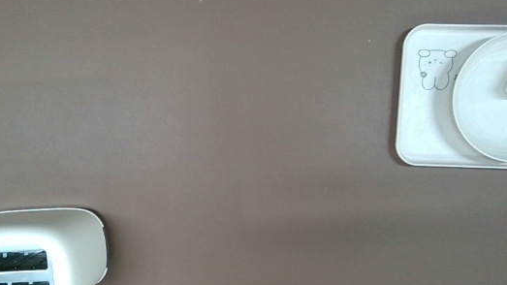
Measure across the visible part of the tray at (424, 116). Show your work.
Actual size: about 22.4 cm
Opposite edges: (452, 24), (452, 166)
Apparent size = 166 - 24 = 142 px
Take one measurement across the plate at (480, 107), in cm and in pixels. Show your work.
Actual size: about 16.8 cm
Opposite edges: (480, 46), (480, 152)
Apparent size = 152 - 46 = 106 px
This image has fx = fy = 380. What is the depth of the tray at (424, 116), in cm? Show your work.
Distance = focal length * actual size / apparent size = 380 * 22.4 / 142 = 59.9 cm
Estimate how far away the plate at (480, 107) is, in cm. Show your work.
Distance = focal length * actual size / apparent size = 380 * 16.8 / 106 = 60.2 cm
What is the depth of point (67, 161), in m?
0.633
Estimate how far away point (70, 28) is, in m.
0.616
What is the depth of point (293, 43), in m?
0.603
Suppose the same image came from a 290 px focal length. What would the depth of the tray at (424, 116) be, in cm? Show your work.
Distance = focal length * actual size / apparent size = 290 * 22.4 / 142 = 45.7 cm
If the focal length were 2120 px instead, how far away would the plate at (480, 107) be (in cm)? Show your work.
Distance = focal length * actual size / apparent size = 2120 * 16.8 / 106 = 336.0 cm
